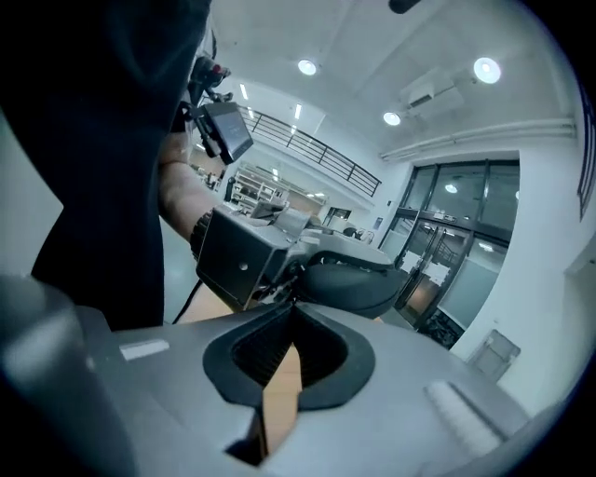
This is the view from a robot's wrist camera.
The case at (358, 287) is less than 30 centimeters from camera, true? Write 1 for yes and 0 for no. 1
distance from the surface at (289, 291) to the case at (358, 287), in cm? 6.6 centimeters
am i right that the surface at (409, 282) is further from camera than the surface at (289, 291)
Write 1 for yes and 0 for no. 1
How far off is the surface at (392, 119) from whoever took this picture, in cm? 272.9 centimeters
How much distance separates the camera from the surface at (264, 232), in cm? 10.3 centimeters
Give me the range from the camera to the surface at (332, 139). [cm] 401.1 centimeters
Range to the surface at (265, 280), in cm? 10.2 centimeters
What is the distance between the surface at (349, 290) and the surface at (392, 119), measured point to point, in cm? 479.4 centimeters
